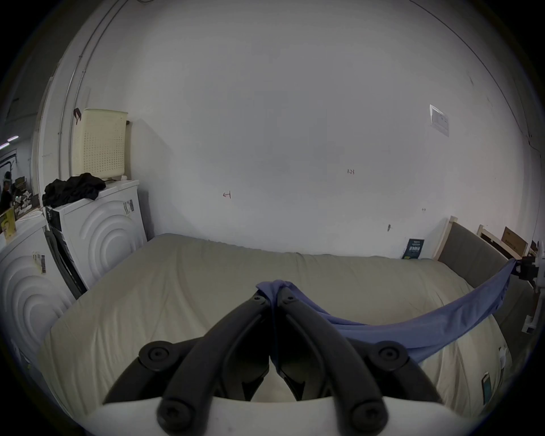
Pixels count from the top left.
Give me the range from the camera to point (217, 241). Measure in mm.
About 975 millimetres.

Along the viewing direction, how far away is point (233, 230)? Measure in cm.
About 93.7 centimetres.

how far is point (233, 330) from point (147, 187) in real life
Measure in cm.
About 124.4 centimetres.

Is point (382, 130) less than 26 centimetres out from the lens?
No.

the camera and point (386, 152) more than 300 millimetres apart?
Yes.

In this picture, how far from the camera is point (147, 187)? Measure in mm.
About 907 millimetres.

